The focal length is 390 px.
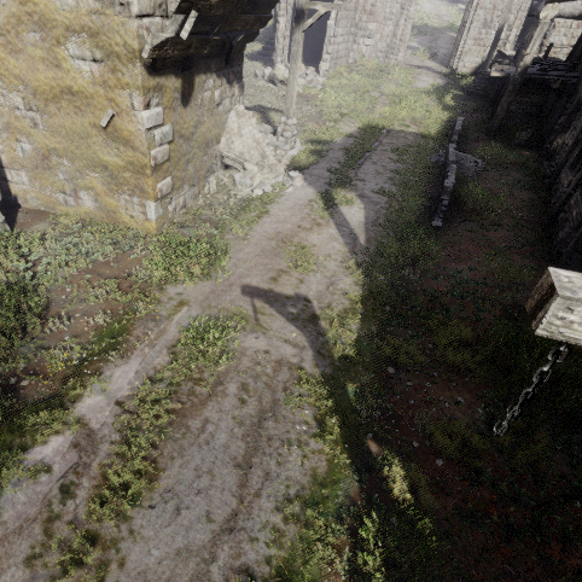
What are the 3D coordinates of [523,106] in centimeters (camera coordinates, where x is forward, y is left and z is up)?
(2190, -1204, 964)

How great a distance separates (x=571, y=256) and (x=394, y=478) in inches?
298

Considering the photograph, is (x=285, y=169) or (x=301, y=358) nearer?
(x=301, y=358)

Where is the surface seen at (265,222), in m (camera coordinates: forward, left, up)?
(10.80, 0.78, 1.89)

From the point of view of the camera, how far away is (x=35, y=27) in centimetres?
791

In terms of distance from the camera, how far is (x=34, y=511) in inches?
179

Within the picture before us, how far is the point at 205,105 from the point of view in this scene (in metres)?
11.0

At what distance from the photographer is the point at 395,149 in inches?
632

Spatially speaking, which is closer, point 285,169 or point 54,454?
point 54,454

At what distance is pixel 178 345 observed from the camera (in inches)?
273

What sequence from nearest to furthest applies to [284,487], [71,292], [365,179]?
[284,487] < [71,292] < [365,179]

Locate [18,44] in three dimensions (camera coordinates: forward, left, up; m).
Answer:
(8.19, 6.09, 5.50)

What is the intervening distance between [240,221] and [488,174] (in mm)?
9791

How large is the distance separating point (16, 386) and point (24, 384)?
18 centimetres

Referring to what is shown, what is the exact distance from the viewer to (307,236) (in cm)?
1054

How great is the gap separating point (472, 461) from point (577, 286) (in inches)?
217

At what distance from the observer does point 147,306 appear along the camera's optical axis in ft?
25.9

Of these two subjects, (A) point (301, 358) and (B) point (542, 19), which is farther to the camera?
(B) point (542, 19)

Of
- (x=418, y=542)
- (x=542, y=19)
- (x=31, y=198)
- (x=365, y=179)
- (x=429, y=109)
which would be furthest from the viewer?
(x=429, y=109)

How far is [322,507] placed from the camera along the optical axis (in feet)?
16.8

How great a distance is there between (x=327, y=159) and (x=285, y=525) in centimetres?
1262

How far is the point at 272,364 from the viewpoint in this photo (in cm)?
697

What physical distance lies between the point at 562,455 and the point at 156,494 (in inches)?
243
